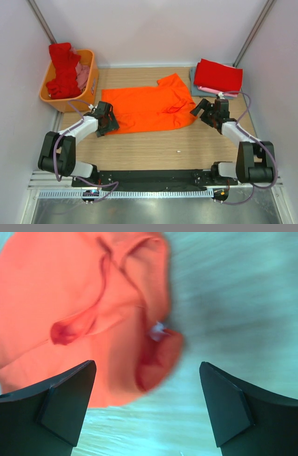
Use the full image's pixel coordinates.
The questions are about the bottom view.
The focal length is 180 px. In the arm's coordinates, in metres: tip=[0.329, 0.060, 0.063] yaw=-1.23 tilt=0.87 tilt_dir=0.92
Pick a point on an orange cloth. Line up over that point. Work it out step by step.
Orange cloth: at (83, 302)
Where the gripper would land: (168, 356)
Offset right in the image: about -0.136 m
Offset up in the image: about 0.056 m
Image right, in the arm's axes = (cos(yaw), sin(yaw)) = (cos(-1.23), sin(-1.23)) = (0.334, -0.942)
Image up, in the arm's axes = (-sin(yaw), cos(yaw)) = (0.942, 0.334)
Move = offset right * image right + offset up * image up = -0.136 * (0.334, -0.942) + 0.056 * (0.942, 0.334) = (0.007, 0.147) m
New position = tip + move = (0.329, 0.060) + (0.007, 0.147) = (0.336, 0.207) m
Length of the move = sqrt(0.007^2 + 0.147^2) = 0.147 m
Lined up before moving (within 0.02 m)? 0.147 >= 0.02, so no
